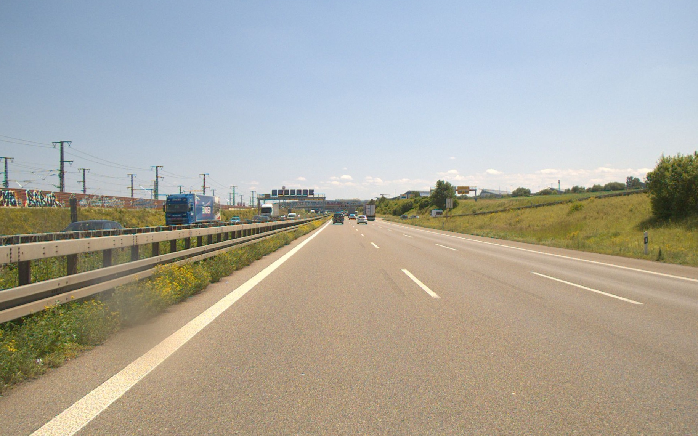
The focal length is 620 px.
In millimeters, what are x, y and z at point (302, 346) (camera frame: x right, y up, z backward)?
(-544, -1425, -7189)

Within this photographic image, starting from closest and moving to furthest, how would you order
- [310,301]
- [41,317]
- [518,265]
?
[41,317], [310,301], [518,265]

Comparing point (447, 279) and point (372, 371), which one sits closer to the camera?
point (372, 371)

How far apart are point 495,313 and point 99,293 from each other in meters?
6.02

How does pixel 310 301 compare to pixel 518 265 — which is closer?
pixel 310 301

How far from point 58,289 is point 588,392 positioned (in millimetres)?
6046

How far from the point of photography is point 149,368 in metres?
6.11

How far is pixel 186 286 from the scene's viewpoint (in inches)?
428

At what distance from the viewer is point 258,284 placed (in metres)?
13.8

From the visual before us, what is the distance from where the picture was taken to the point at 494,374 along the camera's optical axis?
602 cm

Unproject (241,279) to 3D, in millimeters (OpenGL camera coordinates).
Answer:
(-2541, -1397, -14662)

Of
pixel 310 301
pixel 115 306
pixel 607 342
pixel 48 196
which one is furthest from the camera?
pixel 48 196

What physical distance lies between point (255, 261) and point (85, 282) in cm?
1188

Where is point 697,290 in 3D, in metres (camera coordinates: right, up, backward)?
(7.67, -1.52, -13.48)

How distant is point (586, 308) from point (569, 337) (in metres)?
2.85

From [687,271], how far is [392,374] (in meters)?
15.9

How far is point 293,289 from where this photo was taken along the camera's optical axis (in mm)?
12919

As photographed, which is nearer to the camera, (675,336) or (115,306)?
(675,336)

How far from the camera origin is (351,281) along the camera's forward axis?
14492 mm

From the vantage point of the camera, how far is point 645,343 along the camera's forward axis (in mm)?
7580

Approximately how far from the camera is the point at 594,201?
59.6 meters

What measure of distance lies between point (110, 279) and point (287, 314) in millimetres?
2658

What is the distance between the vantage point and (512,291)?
503 inches
